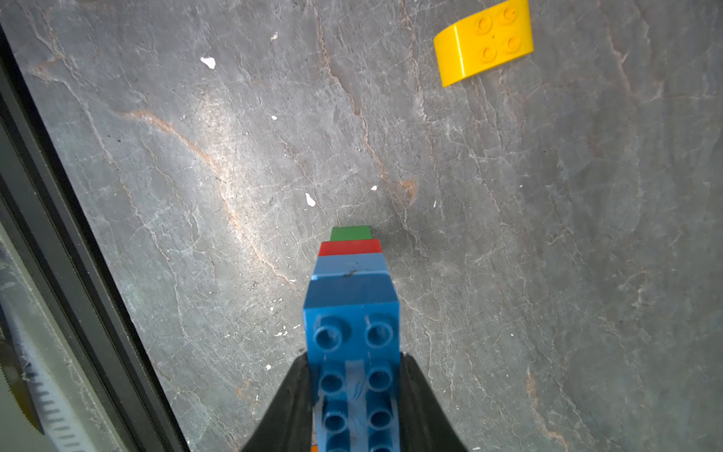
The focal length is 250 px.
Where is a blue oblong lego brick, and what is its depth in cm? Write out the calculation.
Pixel: (342, 264)
Opposite edges: (314, 268), (386, 263)
Size in the image = √((386 - 314)² + (268 - 263)²) = 72 px
Physical size ≈ 3.1 cm
Distance from the camera = focal length × physical size / size in the image = 250 × 3.1 / 72 = 10.8 cm
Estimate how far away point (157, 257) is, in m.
0.22
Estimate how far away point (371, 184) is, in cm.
20.7
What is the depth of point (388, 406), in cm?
8.6
